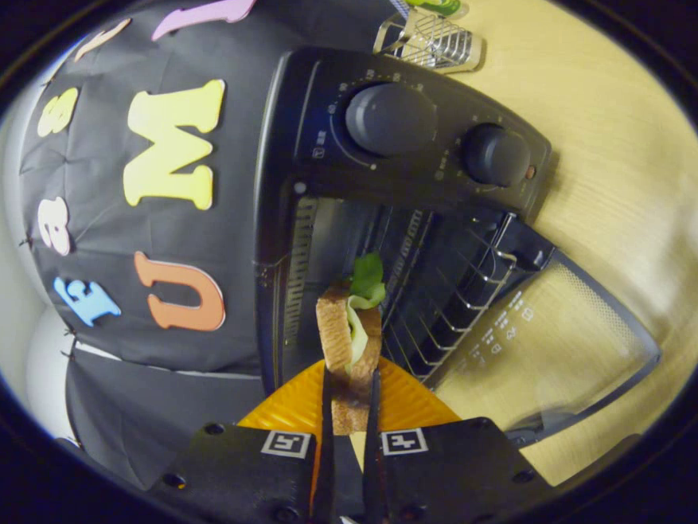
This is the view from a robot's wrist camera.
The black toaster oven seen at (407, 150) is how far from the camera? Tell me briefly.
It's about 8.5 cm away.
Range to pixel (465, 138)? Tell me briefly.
Estimated at 9.6 cm.
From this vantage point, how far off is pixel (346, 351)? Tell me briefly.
It's 12.3 cm away.
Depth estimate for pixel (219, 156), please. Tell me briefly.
It's 49.0 cm away.
